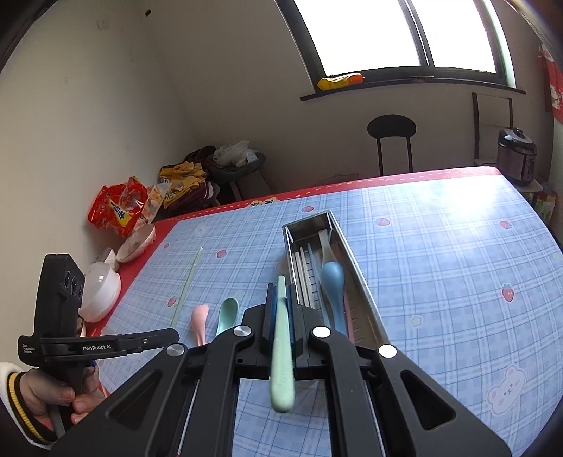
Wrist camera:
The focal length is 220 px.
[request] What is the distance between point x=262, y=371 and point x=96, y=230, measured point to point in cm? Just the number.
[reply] 98.4
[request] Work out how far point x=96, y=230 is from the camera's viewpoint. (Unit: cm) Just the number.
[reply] 67.4
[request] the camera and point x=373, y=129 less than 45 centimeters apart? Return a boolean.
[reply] False
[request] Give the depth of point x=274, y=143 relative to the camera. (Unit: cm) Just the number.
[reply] 119.7
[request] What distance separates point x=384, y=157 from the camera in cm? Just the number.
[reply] 106.5
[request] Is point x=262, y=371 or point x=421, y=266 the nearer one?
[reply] point x=262, y=371
